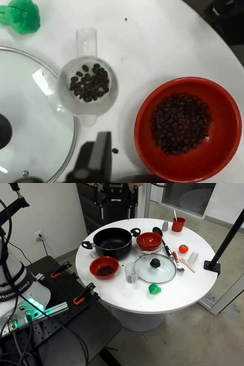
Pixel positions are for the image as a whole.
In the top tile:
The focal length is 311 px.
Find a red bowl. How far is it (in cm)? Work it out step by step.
Location: (223, 134)
Edge pixels: (134, 130), (241, 130)
Size in the image = 241 - 134 = 107 px
Real size ≈ 17.0 cm
Depth = focal length * real size / size in the image = 311 * 17.0 / 107 = 49.4 cm
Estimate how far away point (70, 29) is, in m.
0.49
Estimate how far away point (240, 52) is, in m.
1.25
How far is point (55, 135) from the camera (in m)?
0.50
